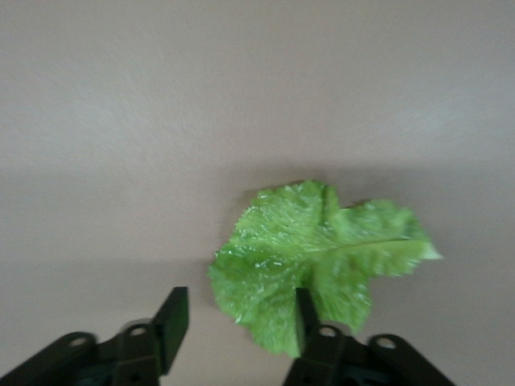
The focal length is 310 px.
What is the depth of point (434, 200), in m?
0.231
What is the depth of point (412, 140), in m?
0.224
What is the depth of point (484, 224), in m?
0.235
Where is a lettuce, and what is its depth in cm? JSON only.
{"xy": [322, 257], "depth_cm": 19.6}
